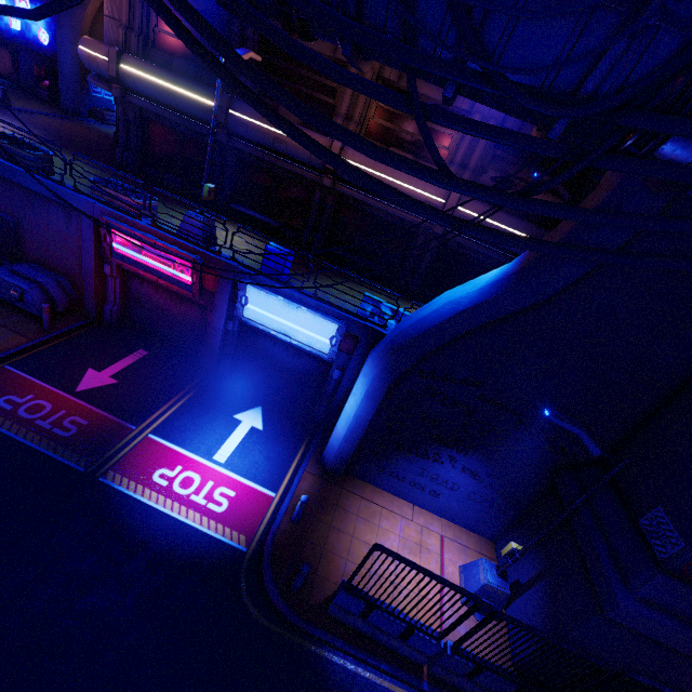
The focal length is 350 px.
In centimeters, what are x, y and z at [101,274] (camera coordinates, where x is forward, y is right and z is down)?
(1316, -931, -273)

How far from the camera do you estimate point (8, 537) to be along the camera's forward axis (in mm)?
7488

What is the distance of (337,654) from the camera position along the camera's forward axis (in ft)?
25.6

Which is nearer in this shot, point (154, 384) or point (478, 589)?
point (478, 589)

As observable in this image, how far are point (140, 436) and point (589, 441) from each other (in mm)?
11783

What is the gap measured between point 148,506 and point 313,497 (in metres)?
4.45

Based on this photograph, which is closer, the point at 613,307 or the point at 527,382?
the point at 613,307

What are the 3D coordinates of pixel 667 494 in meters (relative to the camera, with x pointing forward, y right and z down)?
(7.30, 6.78, 3.14)

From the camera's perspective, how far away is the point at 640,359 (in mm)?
8031

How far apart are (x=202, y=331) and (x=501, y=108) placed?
12312mm

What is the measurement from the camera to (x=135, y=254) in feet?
39.0

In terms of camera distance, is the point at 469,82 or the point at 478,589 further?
the point at 478,589

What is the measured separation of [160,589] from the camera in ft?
25.1

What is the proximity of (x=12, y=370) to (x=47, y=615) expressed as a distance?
7.71 m

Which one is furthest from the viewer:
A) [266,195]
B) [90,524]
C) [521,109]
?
[266,195]

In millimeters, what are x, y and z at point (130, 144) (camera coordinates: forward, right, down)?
(16750, -10443, -9762)

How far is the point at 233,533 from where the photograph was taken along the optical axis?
9.16 metres

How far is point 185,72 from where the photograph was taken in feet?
48.5

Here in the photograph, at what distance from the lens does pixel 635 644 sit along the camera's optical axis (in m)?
7.24

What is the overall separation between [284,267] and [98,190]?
22.0 feet

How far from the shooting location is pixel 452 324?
842cm

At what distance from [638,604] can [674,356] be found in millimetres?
5203

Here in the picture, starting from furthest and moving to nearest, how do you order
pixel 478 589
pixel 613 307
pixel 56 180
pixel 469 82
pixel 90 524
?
pixel 56 180 > pixel 478 589 > pixel 90 524 > pixel 613 307 > pixel 469 82
